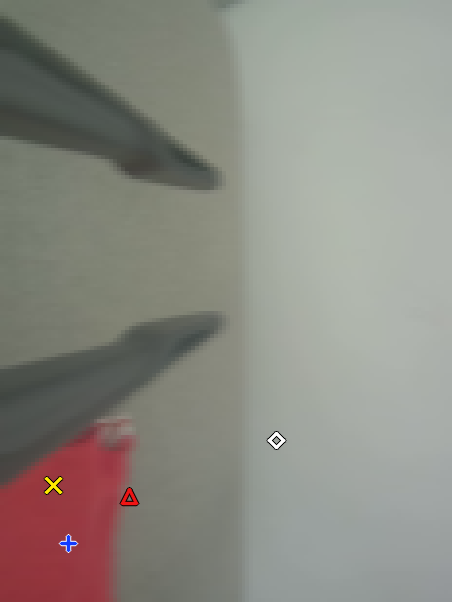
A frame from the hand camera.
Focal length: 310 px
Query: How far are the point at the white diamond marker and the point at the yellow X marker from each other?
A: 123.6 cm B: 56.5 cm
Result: B: 56.5 cm
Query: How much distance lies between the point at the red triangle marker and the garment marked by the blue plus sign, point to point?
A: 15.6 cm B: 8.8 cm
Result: B: 8.8 cm
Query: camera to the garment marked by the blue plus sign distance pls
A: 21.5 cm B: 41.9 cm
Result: A: 21.5 cm
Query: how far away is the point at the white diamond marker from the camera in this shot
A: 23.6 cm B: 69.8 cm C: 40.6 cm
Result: B: 69.8 cm
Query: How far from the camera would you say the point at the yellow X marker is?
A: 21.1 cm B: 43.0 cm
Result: A: 21.1 cm
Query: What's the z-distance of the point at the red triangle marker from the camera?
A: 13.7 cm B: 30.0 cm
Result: B: 30.0 cm
